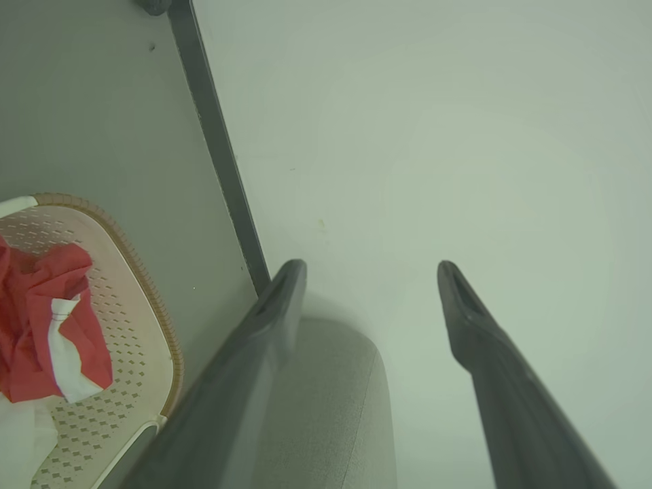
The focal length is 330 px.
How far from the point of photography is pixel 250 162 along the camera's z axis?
2.154ft

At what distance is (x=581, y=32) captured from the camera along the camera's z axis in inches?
16.47

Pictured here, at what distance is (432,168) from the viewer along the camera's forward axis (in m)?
0.565

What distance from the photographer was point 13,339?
0.303 meters

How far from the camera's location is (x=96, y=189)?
19.94 inches

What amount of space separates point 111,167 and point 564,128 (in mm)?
695

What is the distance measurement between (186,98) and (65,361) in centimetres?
53.2

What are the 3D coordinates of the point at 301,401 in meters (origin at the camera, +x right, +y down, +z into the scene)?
(-0.047, 0.315, 0.655)

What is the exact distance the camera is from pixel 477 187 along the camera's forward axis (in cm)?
55.8

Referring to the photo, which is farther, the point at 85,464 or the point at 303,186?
the point at 303,186

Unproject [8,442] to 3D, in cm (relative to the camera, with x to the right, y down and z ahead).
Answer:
(-30.9, 19.2, 32.7)

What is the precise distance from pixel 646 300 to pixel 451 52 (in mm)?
587

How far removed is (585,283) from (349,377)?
20.32 inches

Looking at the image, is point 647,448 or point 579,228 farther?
point 647,448

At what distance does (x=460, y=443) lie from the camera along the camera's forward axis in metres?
0.883

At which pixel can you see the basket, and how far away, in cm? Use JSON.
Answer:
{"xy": [135, 326], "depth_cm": 39.6}

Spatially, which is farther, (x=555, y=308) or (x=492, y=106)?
(x=555, y=308)

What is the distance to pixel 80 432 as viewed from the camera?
424 mm
